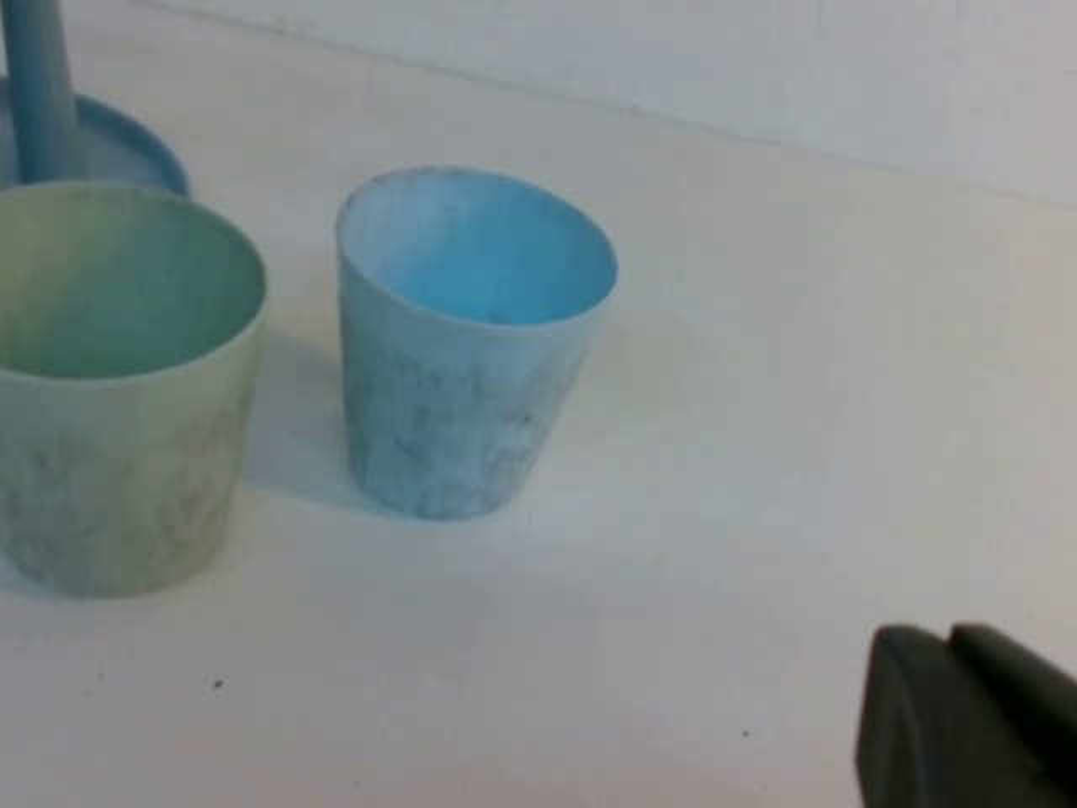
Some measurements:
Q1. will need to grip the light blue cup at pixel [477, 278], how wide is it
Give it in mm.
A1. 68 mm

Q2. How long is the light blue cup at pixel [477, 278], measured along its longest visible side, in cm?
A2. 10.6 cm

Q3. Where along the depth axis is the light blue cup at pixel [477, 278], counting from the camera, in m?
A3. 0.324 m

